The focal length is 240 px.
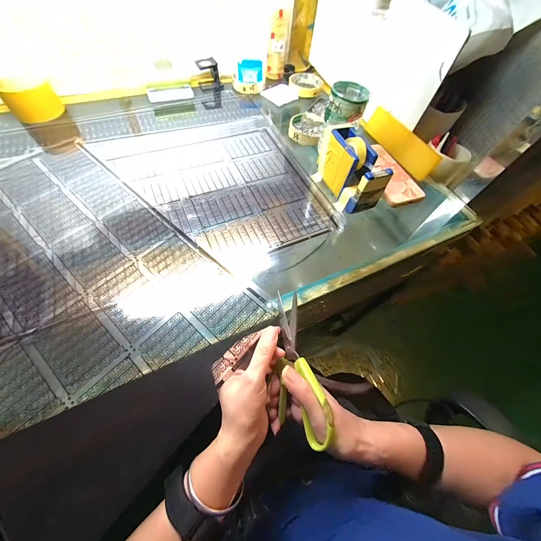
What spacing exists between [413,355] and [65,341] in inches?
45.62

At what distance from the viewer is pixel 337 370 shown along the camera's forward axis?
1048mm

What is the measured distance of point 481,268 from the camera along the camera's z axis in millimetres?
863

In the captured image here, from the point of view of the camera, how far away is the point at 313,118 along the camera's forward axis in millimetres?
524

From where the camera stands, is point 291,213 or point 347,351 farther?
point 347,351

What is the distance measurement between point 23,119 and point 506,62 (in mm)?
914

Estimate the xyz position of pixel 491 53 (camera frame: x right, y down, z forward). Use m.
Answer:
(0.379, -0.373, 0.405)

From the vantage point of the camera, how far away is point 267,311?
0.947 ft

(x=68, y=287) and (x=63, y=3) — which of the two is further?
(x=63, y=3)

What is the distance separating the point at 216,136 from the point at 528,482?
2.183 feet

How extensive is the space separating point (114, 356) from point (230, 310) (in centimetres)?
13.9

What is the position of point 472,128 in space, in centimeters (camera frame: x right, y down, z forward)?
(40.4, -28.4, 47.0)

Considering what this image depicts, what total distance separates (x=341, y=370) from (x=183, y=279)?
37.54 inches

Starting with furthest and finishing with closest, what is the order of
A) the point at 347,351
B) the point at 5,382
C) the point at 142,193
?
the point at 347,351 → the point at 142,193 → the point at 5,382

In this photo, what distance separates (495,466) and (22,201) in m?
0.705

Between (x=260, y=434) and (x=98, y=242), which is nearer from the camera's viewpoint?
(x=260, y=434)

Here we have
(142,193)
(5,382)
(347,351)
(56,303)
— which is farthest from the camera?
(347,351)

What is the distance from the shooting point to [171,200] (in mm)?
392

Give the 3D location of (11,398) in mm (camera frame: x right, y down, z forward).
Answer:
(-267, 132, 243)

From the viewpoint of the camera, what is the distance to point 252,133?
0.501 meters

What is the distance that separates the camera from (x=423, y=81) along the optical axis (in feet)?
1.422

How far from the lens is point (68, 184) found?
0.392 meters

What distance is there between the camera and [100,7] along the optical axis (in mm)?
536
